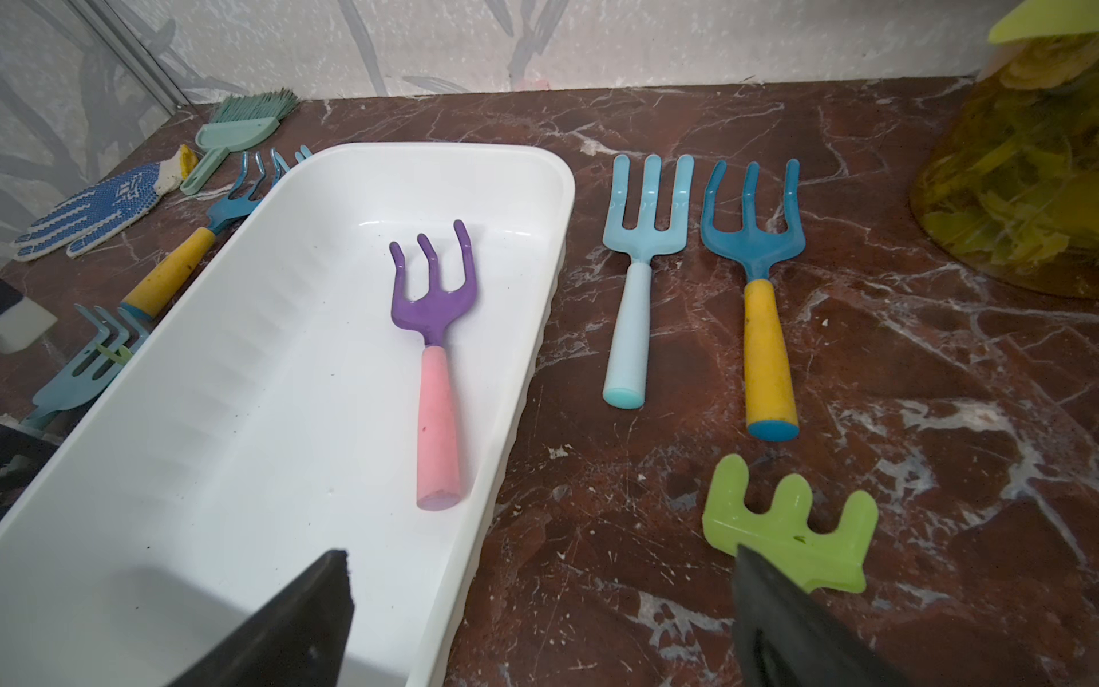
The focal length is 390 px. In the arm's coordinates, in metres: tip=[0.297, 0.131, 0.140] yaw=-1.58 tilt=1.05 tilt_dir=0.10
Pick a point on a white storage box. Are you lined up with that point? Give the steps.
White storage box: pixel (250, 417)
Going straight down, the gripper lands at: (582, 593)
Error right in the image ≈ -0.243 m
Error up in the image ≈ 0.105 m
Image right, in the arm's axes = (cos(yaw), sin(yaw)) = (cos(-1.58), sin(-1.58)) = (-0.009, -1.000)
Image up, in the arm's axes = (-sin(yaw), cos(yaw)) = (1.000, -0.009)
Move = error right · image right + error up · image up = -0.243 · (-0.009, -1.000) + 0.105 · (1.000, -0.009) = (0.107, 0.242) m
Target = tip + move = (0.297, 0.131) + (0.107, 0.242) = (0.404, 0.373) m
Distance to move = √(0.107² + 0.242²) = 0.265 m
Lined up (within 0.02 m)? 0.265 ≥ 0.02, so no
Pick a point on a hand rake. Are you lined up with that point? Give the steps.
Hand rake: pixel (434, 332)
Going straight down, the gripper lands at: (582, 593)
Error right in the image ≈ -0.100 m
Error up in the image ≈ 0.155 m
Image right, in the arm's axes = (cos(yaw), sin(yaw)) = (cos(-1.58), sin(-1.58)) = (-0.009, -1.000)
Image up, in the arm's axes = (-sin(yaw), cos(yaw)) = (1.000, -0.009)
Move = error right · image right + error up · image up = -0.100 · (-0.009, -1.000) + 0.155 · (1.000, -0.009) = (0.156, 0.099) m
Target = tip + move = (0.297, 0.131) + (0.156, 0.099) = (0.453, 0.230) m
Distance to move = √(0.156² + 0.099²) = 0.185 m
Lined up (within 0.02 m)? 0.185 ≥ 0.02, so no
